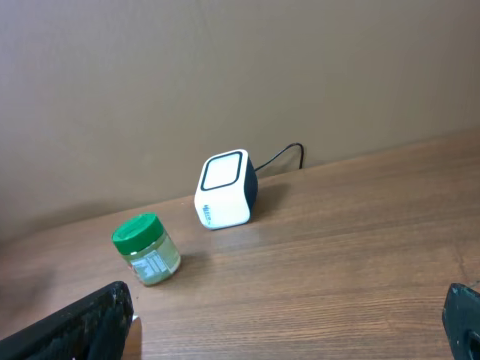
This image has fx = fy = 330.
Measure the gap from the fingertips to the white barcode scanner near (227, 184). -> ~44.0 cm
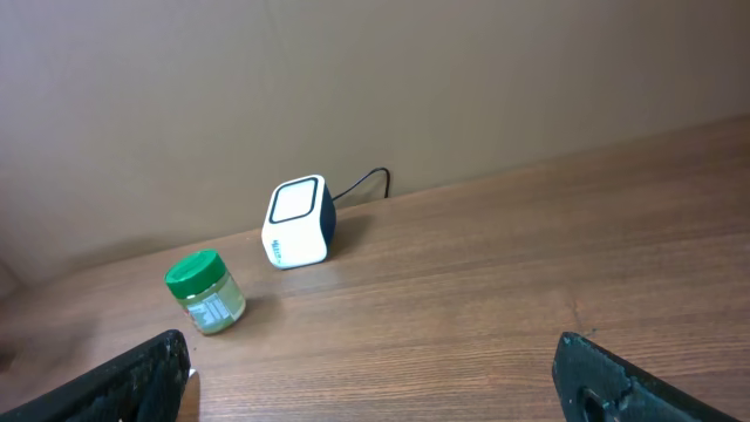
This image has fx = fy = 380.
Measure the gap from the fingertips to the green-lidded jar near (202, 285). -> ~38.7 cm
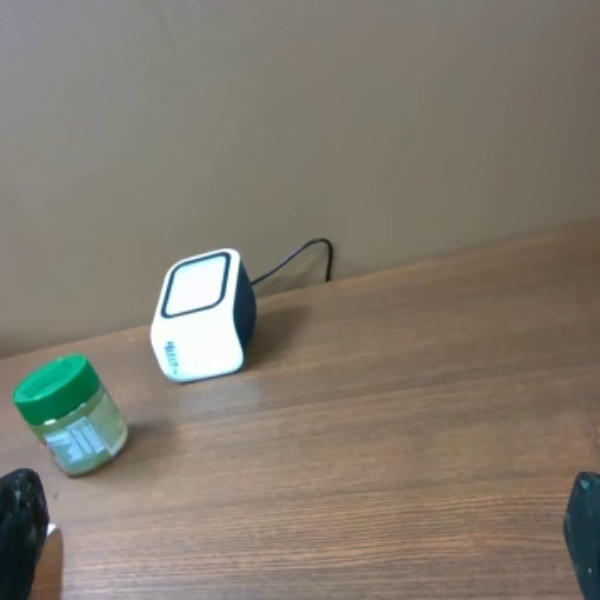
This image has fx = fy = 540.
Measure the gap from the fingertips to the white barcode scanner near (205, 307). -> ~44.0 cm
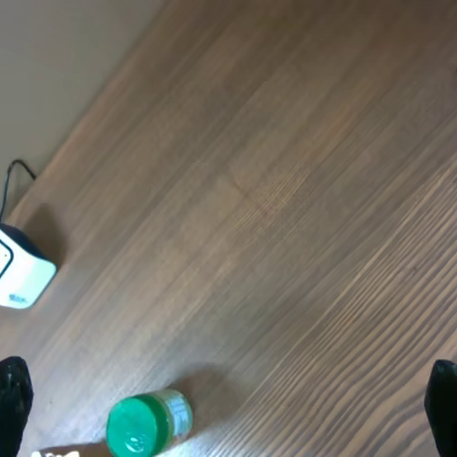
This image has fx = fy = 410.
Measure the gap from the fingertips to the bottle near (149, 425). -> ~37.5 cm
